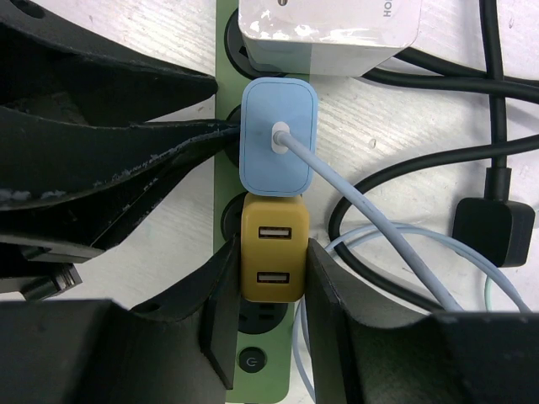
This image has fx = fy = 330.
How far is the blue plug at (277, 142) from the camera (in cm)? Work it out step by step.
Physical size ≈ 4.2 cm
Opposite edges: (274, 195), (281, 78)
Apparent size = √((281 − 274)² + (195 − 78)²) = 117 px
Distance = focal length × physical size / apparent size = 330 × 4.2 / 117 = 11.8 cm
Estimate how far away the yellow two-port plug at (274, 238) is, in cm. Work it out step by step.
Physical size ≈ 4.1 cm
Opposite edges: (271, 301), (276, 198)
Apparent size = √((276 − 271)² + (301 − 198)²) = 103 px
Distance = focal length × physical size / apparent size = 330 × 4.1 / 103 = 13.1 cm
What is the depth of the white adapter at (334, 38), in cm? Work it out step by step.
Physical size ≈ 5.4 cm
Opposite edges: (243, 38), (414, 38)
Apparent size = 414 − 243 = 171 px
Distance = focal length × physical size / apparent size = 330 × 5.4 / 171 = 10.4 cm
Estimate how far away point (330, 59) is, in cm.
12.1
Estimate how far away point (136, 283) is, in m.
0.213
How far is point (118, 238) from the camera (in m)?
0.136
